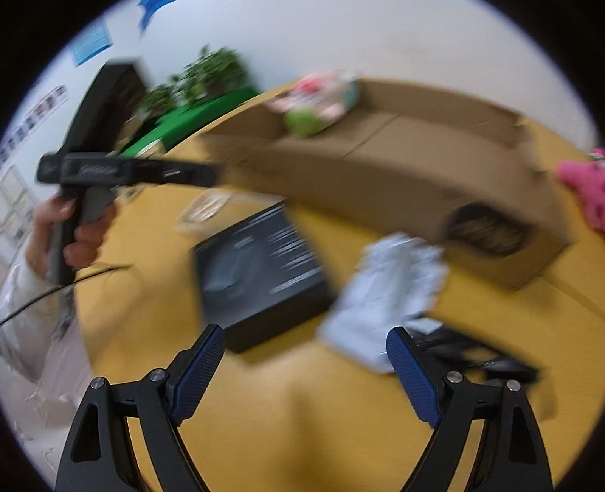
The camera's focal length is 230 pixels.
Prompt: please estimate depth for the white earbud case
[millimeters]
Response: white earbud case not found

Prompt: Now find how far the point at (379, 372) is from the white packet at (386, 291). [millimeters]
Response: 60 millimeters

Prompt: Do you see a black charger box anywhere?
Response: yes

